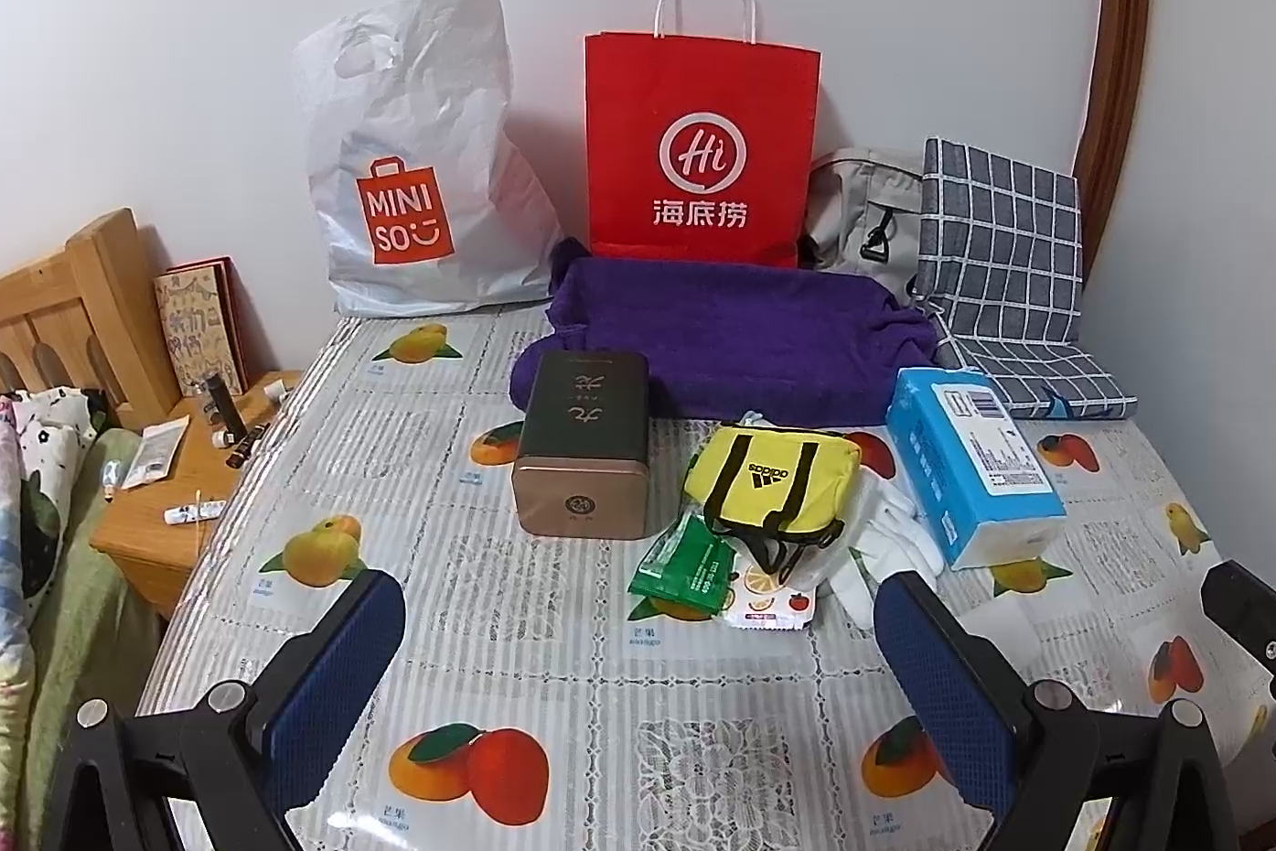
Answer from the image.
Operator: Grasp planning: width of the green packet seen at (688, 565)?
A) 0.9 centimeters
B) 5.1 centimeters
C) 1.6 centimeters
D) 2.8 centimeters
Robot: B) 5.1 centimeters
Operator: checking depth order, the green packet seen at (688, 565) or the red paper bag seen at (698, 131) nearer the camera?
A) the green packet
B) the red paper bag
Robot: A) the green packet
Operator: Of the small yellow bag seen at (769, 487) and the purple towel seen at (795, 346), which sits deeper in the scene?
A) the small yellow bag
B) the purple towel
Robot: B) the purple towel
